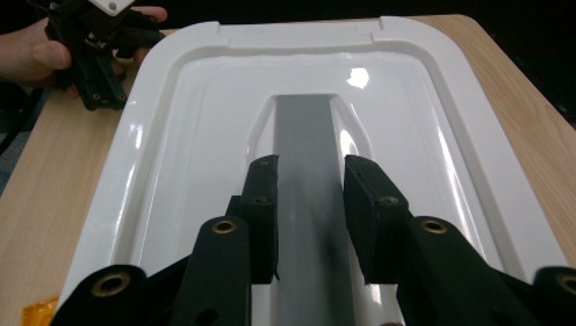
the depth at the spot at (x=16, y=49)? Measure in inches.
Around 11.0 inches

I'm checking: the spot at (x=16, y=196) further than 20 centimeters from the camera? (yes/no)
Yes

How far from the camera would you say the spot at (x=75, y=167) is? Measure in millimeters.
Around 290 millimeters

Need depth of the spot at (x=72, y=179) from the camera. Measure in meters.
Around 0.282 meters

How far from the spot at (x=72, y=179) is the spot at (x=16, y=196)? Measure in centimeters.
Around 4.7 centimeters

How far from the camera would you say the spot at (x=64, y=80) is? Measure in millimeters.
Around 329 millimeters

